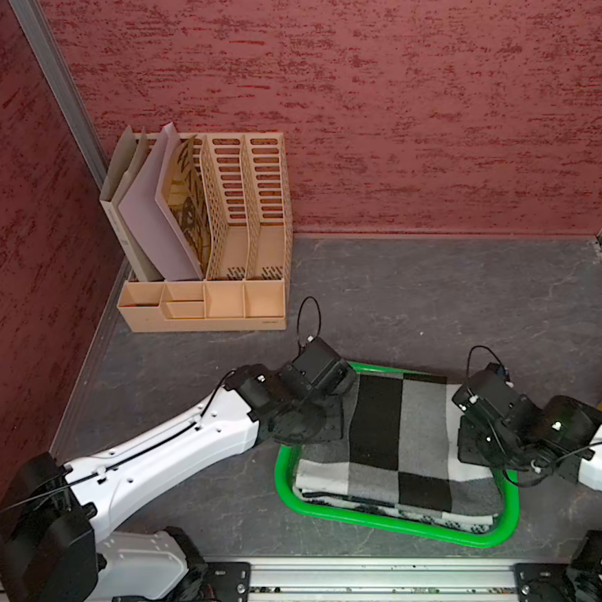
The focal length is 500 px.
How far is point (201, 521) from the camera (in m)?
0.826
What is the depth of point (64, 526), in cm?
40.0
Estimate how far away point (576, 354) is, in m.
1.030
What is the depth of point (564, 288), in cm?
114.1
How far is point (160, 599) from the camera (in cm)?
61.6
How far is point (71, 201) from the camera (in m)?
1.004
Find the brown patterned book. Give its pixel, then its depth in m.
(185, 190), 1.026 m
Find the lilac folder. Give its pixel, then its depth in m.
(162, 249), 1.043 m
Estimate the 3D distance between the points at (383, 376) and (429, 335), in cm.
21.7
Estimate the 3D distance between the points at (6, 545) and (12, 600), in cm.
4.4
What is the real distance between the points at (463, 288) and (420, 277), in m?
0.101
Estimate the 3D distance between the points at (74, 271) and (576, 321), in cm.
105.9
